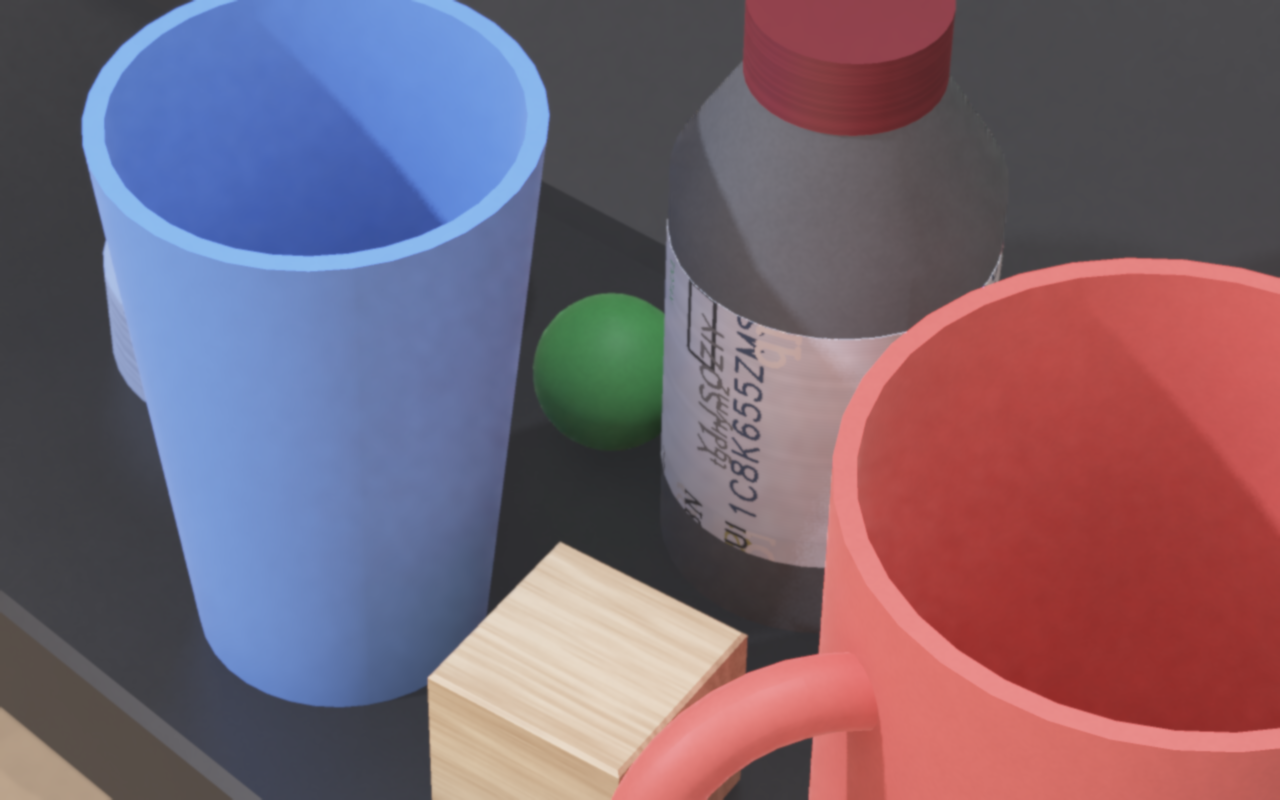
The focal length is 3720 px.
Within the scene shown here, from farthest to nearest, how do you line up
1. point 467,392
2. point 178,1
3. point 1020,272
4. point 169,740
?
point 178,1, point 1020,272, point 169,740, point 467,392

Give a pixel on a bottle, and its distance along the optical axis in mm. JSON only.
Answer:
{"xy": [807, 275], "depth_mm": 536}

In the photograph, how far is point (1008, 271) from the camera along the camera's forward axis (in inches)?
25.13

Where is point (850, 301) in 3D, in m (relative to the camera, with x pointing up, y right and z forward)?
(0.014, 0.030, 0.538)

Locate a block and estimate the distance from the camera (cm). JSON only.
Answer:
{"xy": [571, 684], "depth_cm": 53.3}

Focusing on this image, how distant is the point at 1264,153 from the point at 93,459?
0.214 metres

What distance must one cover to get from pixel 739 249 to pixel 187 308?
82 millimetres

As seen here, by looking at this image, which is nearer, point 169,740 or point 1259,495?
point 1259,495

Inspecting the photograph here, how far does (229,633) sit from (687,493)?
7.4 cm

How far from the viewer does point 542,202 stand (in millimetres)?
657

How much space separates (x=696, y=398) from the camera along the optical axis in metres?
0.565

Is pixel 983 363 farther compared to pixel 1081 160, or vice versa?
pixel 1081 160

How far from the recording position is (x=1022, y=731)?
443 millimetres

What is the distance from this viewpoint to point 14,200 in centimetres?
65.9

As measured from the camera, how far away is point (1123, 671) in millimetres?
551

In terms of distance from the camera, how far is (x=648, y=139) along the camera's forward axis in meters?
0.663

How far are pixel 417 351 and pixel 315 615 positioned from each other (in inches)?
2.29

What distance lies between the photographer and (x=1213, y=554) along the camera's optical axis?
20.89 inches

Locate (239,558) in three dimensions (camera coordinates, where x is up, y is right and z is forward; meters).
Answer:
(-0.023, -0.059, 0.551)
